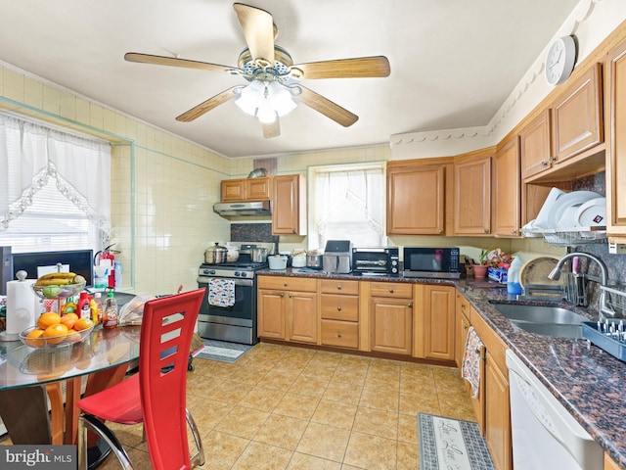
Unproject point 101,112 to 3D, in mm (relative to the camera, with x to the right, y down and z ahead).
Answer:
(-1820, -1055, 2520)

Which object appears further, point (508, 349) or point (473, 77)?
point (473, 77)

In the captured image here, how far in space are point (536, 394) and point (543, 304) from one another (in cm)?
114

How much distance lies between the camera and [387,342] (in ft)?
9.84

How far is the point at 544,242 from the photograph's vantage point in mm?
2297

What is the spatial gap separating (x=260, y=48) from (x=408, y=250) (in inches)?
92.2

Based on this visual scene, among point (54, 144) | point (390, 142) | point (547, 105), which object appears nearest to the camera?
point (547, 105)

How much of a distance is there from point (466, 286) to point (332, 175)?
2121 millimetres

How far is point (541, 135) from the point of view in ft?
5.67

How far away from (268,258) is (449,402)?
2.39m

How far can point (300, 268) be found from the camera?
143 inches

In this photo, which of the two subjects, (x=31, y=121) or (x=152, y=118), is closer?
(x=31, y=121)

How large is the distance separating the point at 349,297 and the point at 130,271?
217 cm

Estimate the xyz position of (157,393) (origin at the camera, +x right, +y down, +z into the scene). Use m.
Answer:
(-0.66, 0.67, 1.25)

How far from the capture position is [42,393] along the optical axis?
1.40 metres

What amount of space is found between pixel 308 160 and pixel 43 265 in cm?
287

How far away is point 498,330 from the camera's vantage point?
1405 millimetres

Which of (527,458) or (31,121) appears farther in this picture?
(31,121)

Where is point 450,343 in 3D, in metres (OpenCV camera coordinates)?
(1.30, 1.02, 2.78)

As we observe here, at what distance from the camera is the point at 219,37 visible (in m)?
1.65

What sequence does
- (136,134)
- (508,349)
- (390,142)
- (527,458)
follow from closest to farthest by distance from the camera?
(527,458)
(508,349)
(136,134)
(390,142)

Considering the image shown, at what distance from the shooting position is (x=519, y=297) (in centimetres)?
204

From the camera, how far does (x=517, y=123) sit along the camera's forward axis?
2.13 meters
